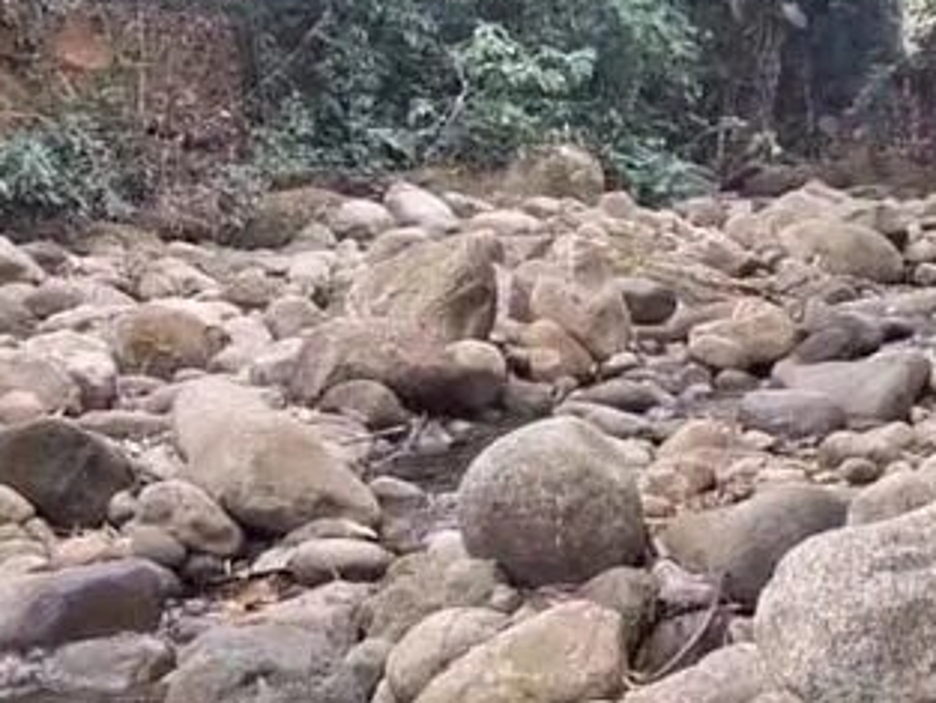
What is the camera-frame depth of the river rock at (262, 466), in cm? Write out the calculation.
Opposite edges: (199, 378), (370, 524)
Actual span across the line of sight ≈ 39.6 cm
Span in the image = sqrt((370 - 199)^2 + (524 - 378)^2) = 225 px
Focal length ≈ 1820 px
Depth = focal length * actual span / span in the image = 1820 * 39.6 / 225 = 320.3 cm
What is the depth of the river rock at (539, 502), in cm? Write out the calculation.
Opposite edges: (455, 506), (643, 506)
Actual span across the line of sight ≈ 27.9 cm
Span in the image = 643 - 455 = 188 px
Depth = focal length * actual span / span in the image = 1820 * 27.9 / 188 = 270.1 cm
